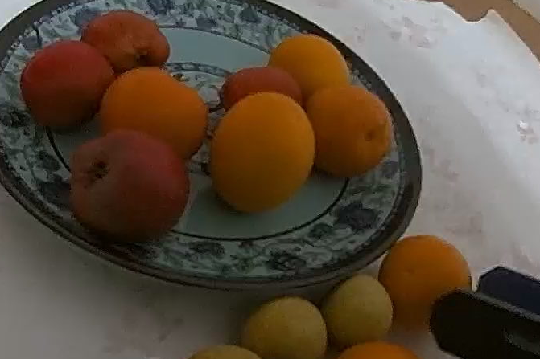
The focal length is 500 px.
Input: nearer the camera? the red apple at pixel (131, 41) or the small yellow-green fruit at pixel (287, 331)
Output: the small yellow-green fruit
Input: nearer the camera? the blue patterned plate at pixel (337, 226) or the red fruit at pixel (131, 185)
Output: the red fruit
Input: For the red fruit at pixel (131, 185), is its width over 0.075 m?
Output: no
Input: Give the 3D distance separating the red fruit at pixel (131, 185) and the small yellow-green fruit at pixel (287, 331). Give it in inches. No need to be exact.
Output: 2 in
